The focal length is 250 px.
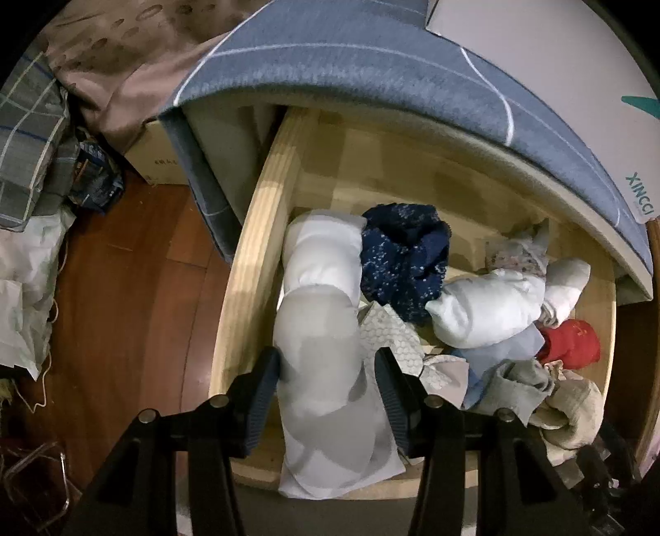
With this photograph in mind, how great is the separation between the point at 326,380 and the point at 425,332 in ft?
0.406

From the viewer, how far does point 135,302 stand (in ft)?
1.598

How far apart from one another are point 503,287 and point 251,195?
0.646 ft

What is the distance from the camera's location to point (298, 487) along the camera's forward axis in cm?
9.2

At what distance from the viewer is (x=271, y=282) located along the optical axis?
152 millimetres

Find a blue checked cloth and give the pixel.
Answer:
(371, 66)

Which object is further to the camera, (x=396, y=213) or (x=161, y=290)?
(x=161, y=290)

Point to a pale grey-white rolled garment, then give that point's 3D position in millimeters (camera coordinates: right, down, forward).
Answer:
(325, 371), at (0, 39, 109)

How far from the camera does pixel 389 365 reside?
0.325ft

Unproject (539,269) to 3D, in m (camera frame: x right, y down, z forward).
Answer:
(0.208, -0.013, 0.181)

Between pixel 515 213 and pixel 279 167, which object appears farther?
pixel 515 213

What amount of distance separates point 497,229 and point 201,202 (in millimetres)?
289

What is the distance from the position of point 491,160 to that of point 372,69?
5.9 cm

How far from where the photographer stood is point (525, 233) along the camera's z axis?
0.685ft

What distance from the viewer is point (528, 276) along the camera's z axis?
17.5 cm

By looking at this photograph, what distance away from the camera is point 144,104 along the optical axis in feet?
0.935

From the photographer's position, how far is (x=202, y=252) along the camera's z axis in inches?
20.53

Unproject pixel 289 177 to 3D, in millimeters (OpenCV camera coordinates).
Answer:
(-23, -66, 148)

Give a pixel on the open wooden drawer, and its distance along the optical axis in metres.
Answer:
(247, 264), 0.123 metres

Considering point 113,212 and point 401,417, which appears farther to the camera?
point 113,212
